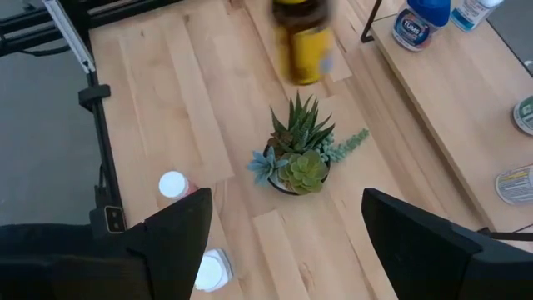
If the arm adds an item to the right end of the row formed by the white cap at (172, 182) and the yellow-lidded bottle at (301, 15), which one does it go next to, the white cap at (172, 182) or the yellow-lidded bottle at (301, 15)?
A) the white cap
B) the yellow-lidded bottle
Answer: B)
Sorting the white cap at (172, 182) and the yellow-lidded bottle at (301, 15) by pixel row counted from the top, largest first, which ends up first in the list: the yellow-lidded bottle at (301, 15) or the white cap at (172, 182)?
A) the yellow-lidded bottle
B) the white cap
Answer: B)
In photo terms, if a rope tied to the white cap at (172, 182) is pulled leftwards, does the white cap at (172, 182) move toward the centre or away from the centre?
A) away from the centre
B) toward the centre
Answer: A)
